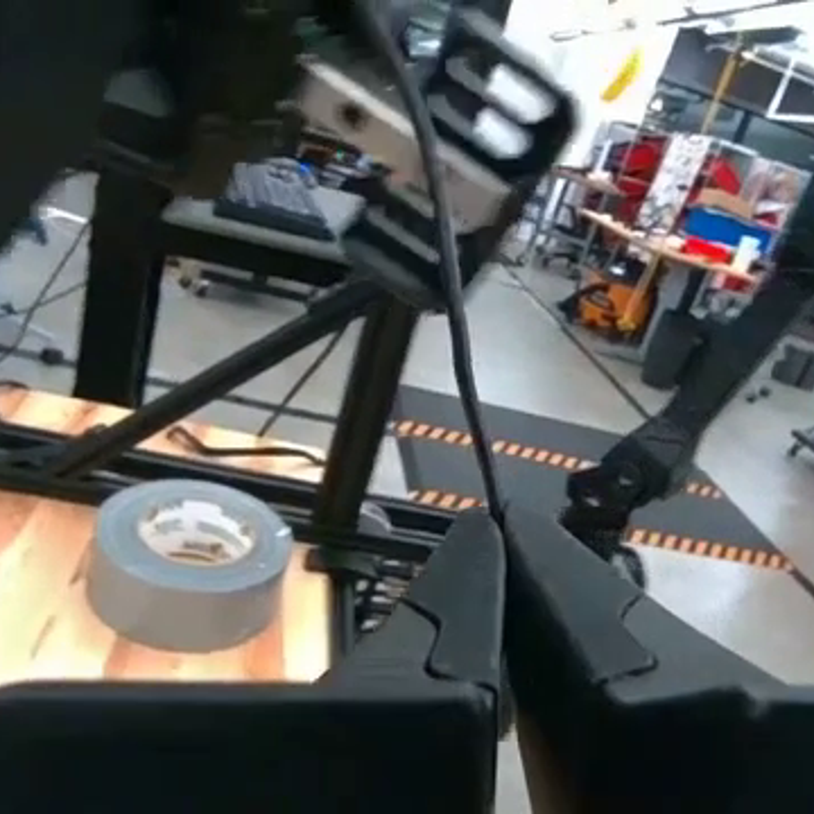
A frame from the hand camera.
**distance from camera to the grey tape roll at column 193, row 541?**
53.2 centimetres

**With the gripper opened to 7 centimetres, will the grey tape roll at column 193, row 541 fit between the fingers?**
no

